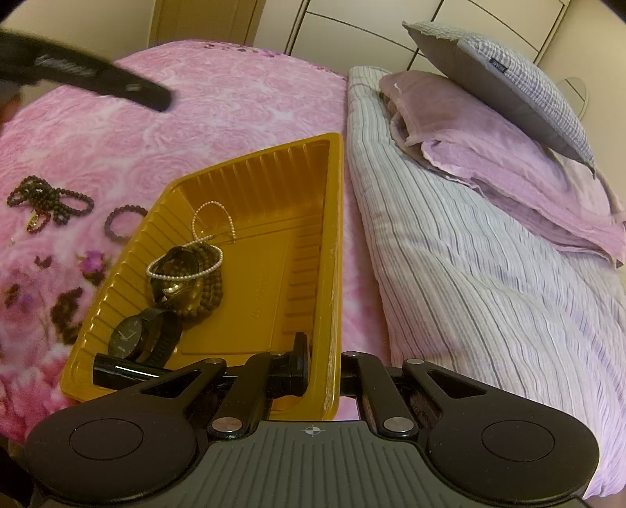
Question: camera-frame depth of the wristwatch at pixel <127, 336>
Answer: Approximately 18.5 centimetres.

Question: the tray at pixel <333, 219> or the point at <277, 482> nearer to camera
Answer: The point at <277, 482>.

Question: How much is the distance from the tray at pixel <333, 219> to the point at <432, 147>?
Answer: Approximately 30.7 centimetres.

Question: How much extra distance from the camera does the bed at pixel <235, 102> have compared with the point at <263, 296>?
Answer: Approximately 36.1 centimetres.

